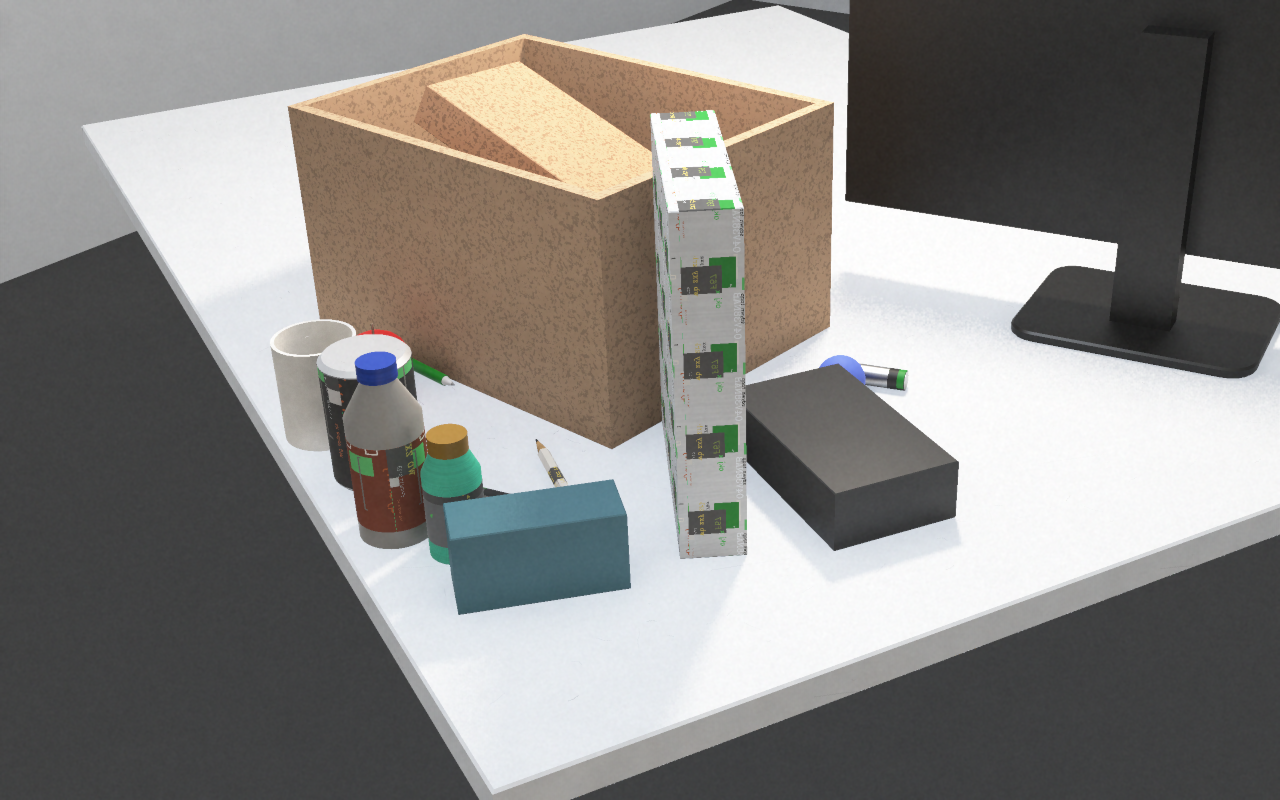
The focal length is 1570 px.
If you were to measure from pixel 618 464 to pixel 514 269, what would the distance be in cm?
18.4

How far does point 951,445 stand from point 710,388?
0.947 feet

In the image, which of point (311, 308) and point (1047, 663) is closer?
point (311, 308)

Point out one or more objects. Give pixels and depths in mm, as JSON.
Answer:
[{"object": "box", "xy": [701, 331], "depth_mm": 1066}, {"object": "monitor", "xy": [1087, 154], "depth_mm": 1423}]

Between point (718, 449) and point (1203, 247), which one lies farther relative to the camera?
point (1203, 247)

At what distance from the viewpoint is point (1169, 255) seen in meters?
1.398

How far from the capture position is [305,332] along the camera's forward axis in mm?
1337

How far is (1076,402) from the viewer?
133.9cm

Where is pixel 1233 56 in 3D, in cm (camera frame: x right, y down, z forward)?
(50.2, -29.0, 132.3)

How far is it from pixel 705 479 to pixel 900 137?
0.537m

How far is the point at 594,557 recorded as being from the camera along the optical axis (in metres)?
1.103

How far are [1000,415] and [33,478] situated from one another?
74.10 inches

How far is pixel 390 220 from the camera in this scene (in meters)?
1.397

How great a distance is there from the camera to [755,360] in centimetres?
141.5

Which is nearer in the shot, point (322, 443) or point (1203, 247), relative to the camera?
point (322, 443)

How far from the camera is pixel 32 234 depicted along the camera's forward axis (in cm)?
343.3

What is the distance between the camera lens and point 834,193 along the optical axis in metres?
1.800

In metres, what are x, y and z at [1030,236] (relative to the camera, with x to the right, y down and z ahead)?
(0.415, -0.174, 1.664)
